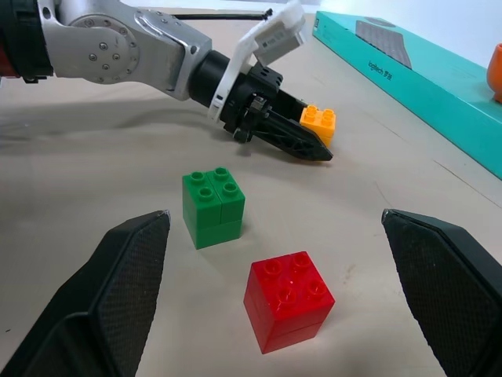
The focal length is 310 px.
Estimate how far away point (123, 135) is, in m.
0.266
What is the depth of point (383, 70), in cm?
43.6
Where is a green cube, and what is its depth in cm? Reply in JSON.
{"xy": [212, 206], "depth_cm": 17.7}
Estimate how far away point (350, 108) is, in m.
0.383
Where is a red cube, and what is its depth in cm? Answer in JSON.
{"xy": [289, 298], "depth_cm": 13.7}
